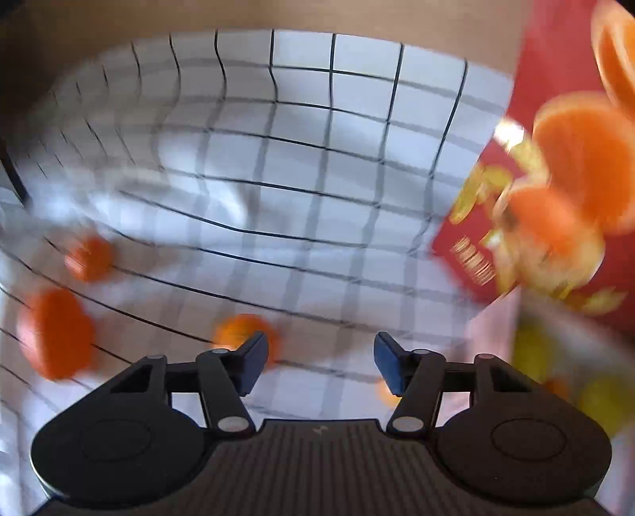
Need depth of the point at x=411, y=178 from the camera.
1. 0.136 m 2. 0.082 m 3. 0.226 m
3
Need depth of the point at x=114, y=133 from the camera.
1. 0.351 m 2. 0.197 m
2
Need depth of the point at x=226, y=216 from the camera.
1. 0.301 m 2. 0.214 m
2
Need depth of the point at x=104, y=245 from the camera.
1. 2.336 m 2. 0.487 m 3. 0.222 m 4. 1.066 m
3
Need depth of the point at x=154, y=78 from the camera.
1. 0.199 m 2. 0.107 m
1
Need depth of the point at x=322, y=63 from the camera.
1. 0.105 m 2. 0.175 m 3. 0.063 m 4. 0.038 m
2
